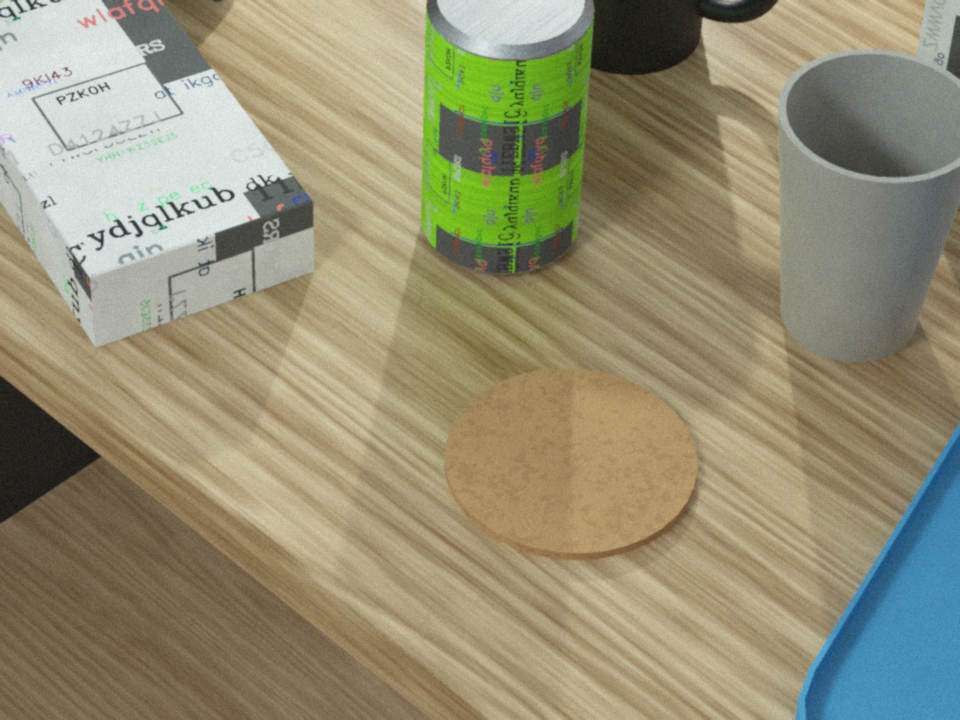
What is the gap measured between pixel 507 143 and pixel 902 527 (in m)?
0.22

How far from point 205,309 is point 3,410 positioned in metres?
0.78

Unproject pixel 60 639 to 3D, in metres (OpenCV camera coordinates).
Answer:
(-0.275, 0.183, 1.964)

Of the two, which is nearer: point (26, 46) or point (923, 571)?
point (923, 571)

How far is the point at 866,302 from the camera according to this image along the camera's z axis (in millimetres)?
1181

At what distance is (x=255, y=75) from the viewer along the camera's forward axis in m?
1.33

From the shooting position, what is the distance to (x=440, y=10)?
1.17 metres

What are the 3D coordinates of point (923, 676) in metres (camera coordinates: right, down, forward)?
(0.161, 0.115, 1.091)

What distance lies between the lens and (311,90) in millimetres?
1320

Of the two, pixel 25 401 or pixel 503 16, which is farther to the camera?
pixel 25 401

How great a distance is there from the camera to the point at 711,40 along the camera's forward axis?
1.35 m

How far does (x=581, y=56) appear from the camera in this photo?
1172mm

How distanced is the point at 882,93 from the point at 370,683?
2.792 feet

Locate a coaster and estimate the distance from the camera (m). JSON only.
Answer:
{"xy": [570, 464], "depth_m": 1.159}

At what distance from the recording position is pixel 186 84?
4.126 feet

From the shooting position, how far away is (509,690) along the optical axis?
108.5cm

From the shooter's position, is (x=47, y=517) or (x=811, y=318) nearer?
(x=811, y=318)

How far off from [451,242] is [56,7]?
0.685ft
